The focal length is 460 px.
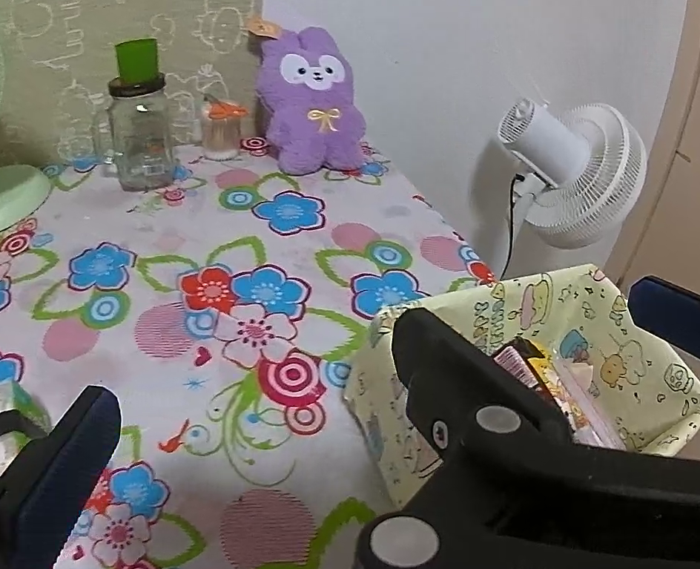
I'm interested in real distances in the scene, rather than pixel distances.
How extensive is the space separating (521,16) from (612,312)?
671 mm

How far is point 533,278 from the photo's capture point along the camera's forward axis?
0.299 meters

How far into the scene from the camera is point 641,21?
793 millimetres

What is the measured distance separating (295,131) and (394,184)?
147mm

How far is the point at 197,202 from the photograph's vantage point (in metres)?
0.516

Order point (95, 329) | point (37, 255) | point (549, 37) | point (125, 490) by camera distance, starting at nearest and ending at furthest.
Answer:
point (125, 490)
point (95, 329)
point (37, 255)
point (549, 37)

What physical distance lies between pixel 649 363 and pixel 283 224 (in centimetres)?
38.5

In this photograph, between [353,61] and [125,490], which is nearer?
[125,490]

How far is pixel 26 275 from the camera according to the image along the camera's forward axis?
1.253 feet

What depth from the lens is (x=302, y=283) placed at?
0.422 metres

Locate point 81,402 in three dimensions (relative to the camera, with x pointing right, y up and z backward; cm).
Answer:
(-6.3, -2.9, -9.3)

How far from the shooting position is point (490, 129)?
0.850 m

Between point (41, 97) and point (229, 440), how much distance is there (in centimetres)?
56.2

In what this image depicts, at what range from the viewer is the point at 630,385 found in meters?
0.285

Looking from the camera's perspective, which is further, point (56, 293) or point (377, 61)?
point (377, 61)

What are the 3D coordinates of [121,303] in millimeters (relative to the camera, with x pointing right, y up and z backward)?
(-203, -19, -374)

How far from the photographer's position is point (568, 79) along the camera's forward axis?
835 millimetres

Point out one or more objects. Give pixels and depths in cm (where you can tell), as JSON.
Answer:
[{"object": "purple plush bunny", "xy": [311, 109], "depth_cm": 56.0}, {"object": "worktop", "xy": [174, 413], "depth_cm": 29.8}, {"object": "small jar", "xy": [220, 131], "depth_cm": 57.9}, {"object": "glass jar", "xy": [139, 139]}]
